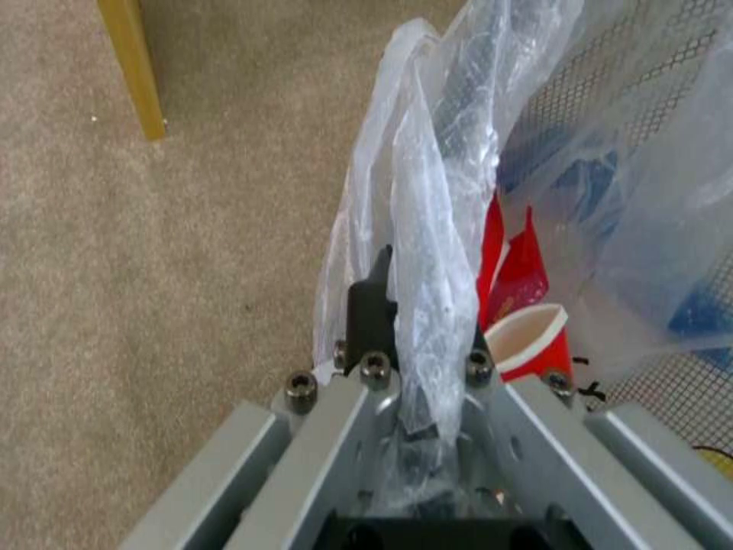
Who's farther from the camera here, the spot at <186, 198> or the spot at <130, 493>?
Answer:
The spot at <186, 198>
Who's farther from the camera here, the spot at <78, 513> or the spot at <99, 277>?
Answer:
The spot at <99, 277>
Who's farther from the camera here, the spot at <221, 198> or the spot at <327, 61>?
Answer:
The spot at <327, 61>
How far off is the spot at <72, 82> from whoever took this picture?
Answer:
About 472 mm
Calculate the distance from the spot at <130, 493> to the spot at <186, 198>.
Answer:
About 249 mm
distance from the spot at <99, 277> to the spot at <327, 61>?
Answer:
About 381 mm
